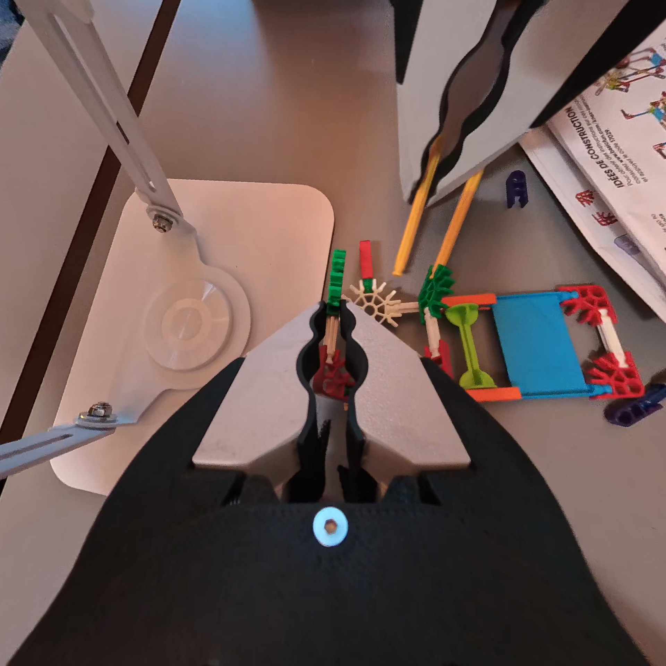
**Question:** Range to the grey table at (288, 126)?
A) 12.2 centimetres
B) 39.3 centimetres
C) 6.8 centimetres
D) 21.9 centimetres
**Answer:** D) 21.9 centimetres

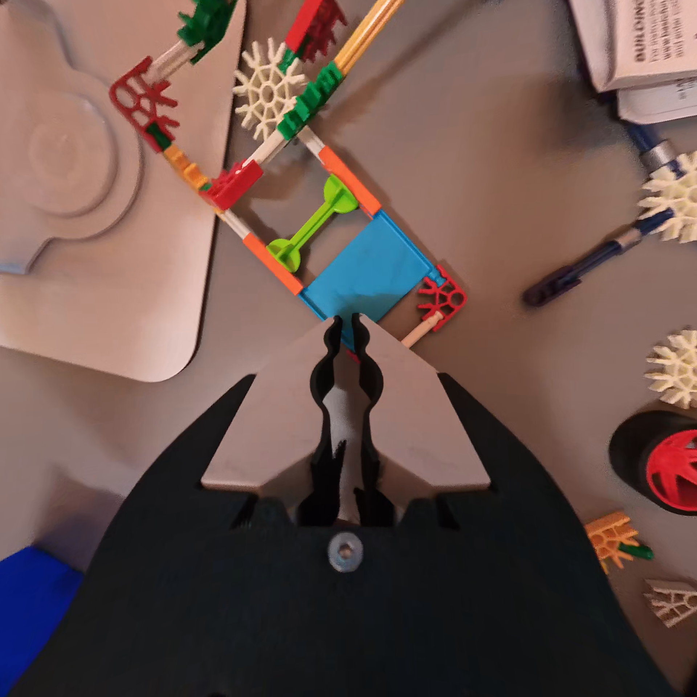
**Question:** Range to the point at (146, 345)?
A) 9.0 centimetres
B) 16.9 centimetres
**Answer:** B) 16.9 centimetres

